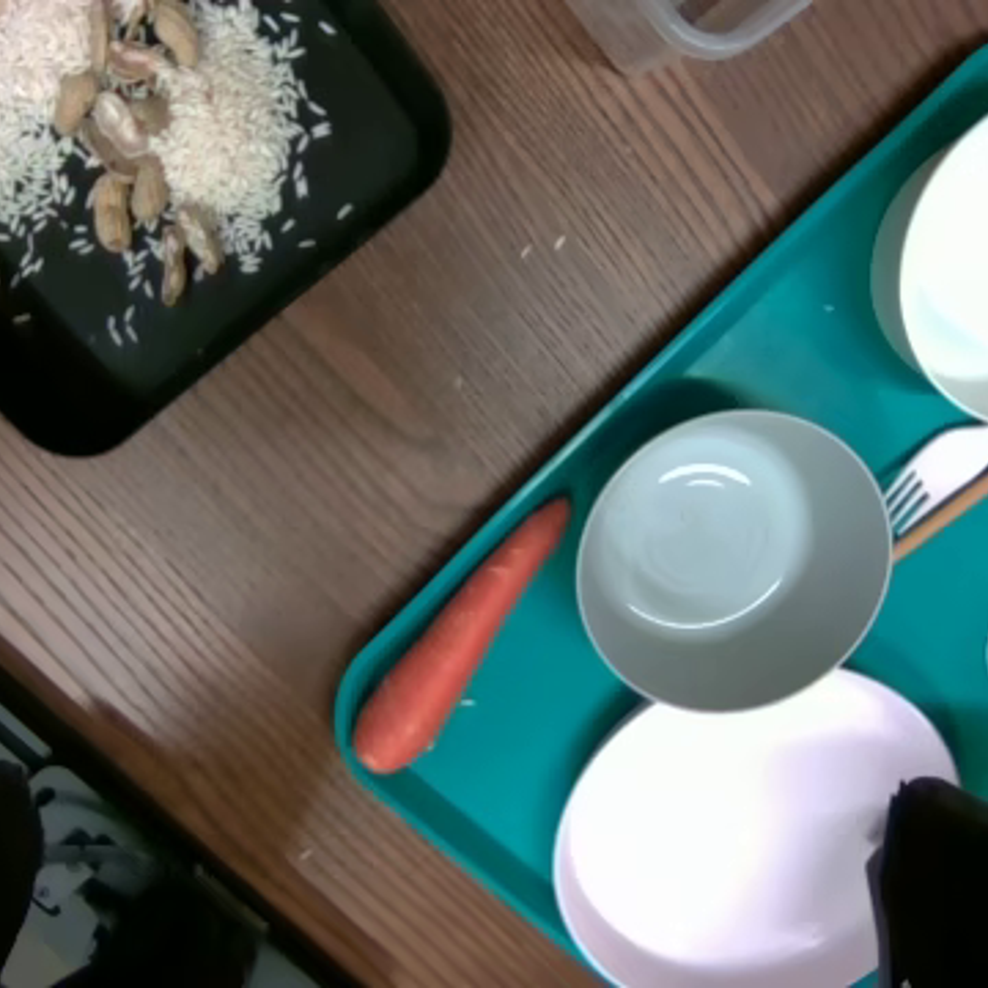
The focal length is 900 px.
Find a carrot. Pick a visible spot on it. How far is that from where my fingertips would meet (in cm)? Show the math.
Where the fingertips would meet: pixel (454, 812), depth ≈ 9.5 cm
Carrot: pixel (415, 698), depth ≈ 35.9 cm
Ahead = object depth − fingertip depth = 35.9 − 9.5 = 26.4 cm
Right of the fingertips ≈ -1.8 cm
Down from the fingertips ≈ 4.7 cm
Distance = √(ahead² + right² + down²) = √(26.4² + (-1.8)² + 4.7²) = 26.9 cm
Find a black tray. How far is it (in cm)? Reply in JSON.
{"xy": [80, 388], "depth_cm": 34.5}
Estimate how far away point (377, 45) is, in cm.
32.1
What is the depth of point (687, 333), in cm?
34.2
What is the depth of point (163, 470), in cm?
35.8
